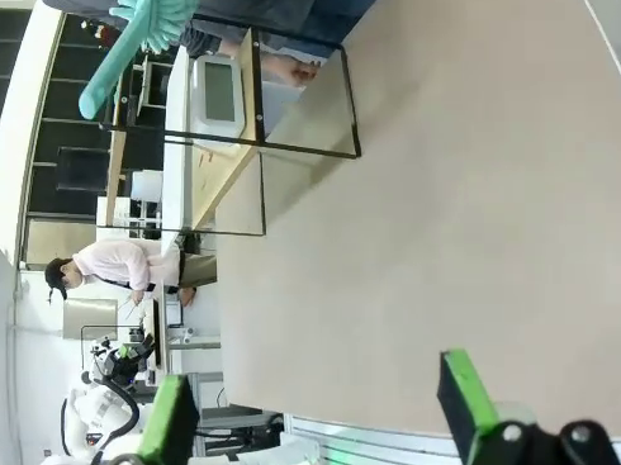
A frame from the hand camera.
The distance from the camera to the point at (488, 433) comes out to 9.2 centimeters.
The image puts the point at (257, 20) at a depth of 80.3 centimeters.
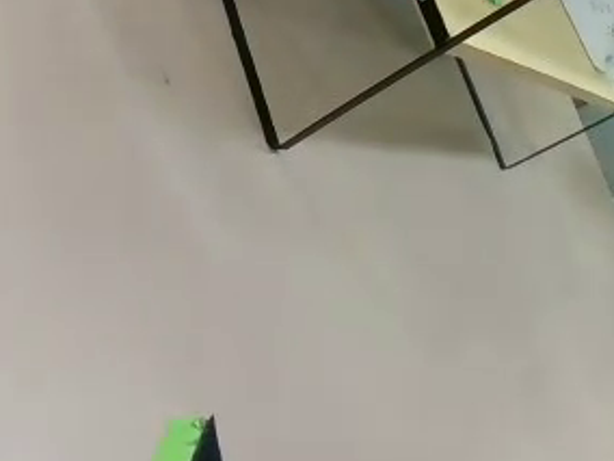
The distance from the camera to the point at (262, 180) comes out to 57.7 centimeters.
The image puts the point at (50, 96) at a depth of 45.4 centimeters.
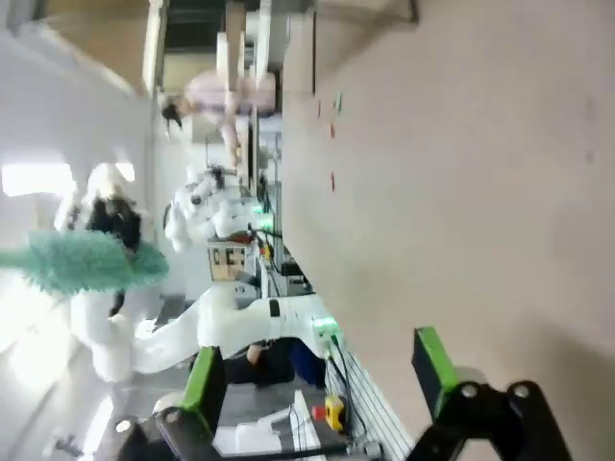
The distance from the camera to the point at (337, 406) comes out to 86.0 centimeters.
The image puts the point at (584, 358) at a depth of 12.9 centimeters.
